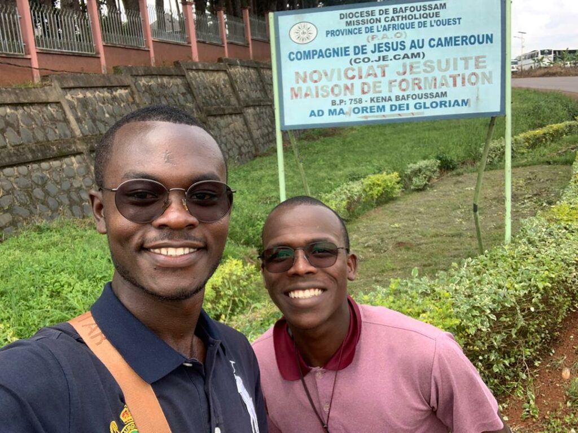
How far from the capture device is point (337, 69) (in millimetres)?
5035

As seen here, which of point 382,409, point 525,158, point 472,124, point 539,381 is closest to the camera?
point 382,409

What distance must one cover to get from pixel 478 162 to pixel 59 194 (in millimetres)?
9055

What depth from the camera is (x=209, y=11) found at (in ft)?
63.8

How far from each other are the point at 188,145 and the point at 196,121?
0.47ft

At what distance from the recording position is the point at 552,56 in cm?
4300

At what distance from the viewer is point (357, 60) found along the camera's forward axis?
16.5ft

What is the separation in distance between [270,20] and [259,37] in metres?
15.2

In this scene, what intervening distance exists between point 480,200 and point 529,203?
0.76 metres

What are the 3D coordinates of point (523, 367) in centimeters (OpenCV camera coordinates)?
(157, 101, 365)

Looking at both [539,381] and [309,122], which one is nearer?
[539,381]

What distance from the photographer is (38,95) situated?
866 cm

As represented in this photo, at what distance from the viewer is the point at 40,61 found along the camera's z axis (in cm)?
903

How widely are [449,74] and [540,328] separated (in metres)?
2.36

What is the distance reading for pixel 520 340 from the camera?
141 inches

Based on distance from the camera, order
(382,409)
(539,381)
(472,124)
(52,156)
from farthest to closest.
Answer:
1. (472,124)
2. (52,156)
3. (539,381)
4. (382,409)

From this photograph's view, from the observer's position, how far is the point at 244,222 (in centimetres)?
749

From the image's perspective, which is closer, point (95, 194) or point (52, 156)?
point (95, 194)

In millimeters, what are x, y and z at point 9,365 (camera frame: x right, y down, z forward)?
(-486, 260, 952)

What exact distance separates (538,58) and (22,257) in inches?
1732

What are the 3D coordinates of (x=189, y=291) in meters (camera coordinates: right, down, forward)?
(-0.23, 0.18, 1.27)

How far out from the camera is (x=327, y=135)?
61.1 feet

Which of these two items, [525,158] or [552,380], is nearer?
[552,380]
